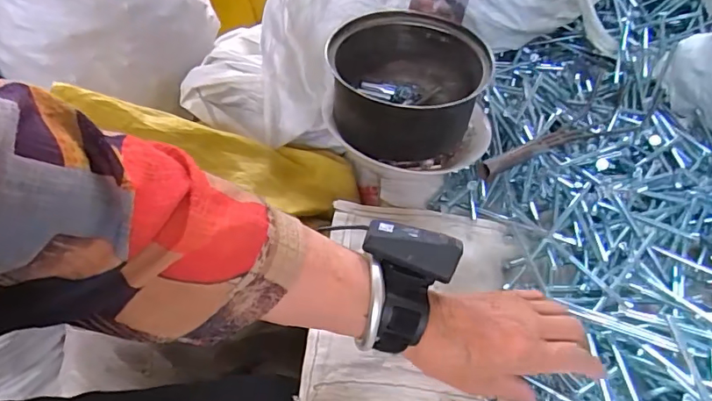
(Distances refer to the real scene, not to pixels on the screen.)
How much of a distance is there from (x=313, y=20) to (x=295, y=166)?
0.652 feet

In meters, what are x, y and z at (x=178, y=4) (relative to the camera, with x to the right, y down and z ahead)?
(-0.215, -0.237, 0.595)

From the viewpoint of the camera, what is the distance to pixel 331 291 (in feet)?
1.146

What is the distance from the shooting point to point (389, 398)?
0.393 metres

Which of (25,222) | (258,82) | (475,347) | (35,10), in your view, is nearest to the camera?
(25,222)

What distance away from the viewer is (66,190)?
0.811ft

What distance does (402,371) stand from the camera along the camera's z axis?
40.9cm

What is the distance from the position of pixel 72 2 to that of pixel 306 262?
1.341 feet

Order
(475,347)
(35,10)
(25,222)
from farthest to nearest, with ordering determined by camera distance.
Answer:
1. (35,10)
2. (475,347)
3. (25,222)

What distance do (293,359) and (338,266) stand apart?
321mm

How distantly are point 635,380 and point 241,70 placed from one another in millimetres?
538

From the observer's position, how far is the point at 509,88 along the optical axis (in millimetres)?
738

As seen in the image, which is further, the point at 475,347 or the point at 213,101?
the point at 213,101

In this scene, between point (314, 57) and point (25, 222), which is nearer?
point (25, 222)

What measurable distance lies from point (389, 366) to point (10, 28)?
541 mm

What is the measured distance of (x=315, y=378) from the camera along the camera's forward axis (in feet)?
1.313

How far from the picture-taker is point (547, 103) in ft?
2.347

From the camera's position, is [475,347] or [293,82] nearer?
[475,347]

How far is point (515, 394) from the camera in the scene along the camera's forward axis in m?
0.399

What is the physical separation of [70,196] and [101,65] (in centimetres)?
39.1

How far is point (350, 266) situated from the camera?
0.365m

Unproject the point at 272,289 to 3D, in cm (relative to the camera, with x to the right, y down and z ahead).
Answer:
(-5.7, 6.0, 33.8)

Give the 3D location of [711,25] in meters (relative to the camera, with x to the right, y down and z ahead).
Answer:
(0.590, -0.291, 0.823)
